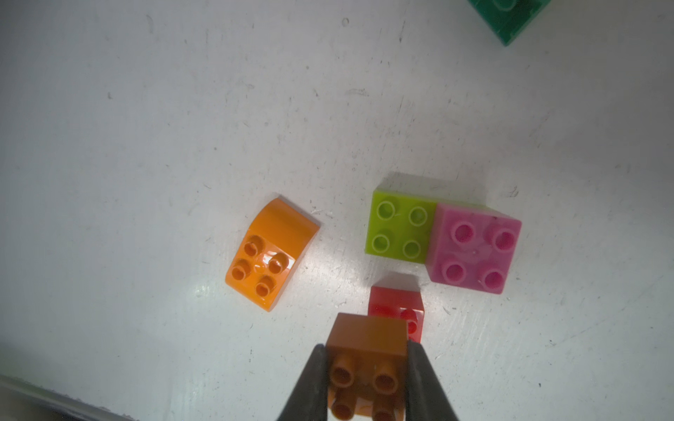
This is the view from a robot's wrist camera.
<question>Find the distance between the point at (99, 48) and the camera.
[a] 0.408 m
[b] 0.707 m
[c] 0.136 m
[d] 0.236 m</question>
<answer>[c] 0.136 m</answer>
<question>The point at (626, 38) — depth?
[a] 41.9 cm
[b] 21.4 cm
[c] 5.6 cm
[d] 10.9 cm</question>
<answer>[d] 10.9 cm</answer>
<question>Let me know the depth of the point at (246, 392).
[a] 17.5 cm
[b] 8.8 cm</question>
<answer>[a] 17.5 cm</answer>
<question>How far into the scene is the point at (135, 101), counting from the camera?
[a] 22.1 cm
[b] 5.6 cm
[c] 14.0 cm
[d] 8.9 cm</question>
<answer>[c] 14.0 cm</answer>
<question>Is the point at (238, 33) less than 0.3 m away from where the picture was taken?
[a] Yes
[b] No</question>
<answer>[a] Yes</answer>
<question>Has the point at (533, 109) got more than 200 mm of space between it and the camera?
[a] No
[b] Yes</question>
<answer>[a] No</answer>
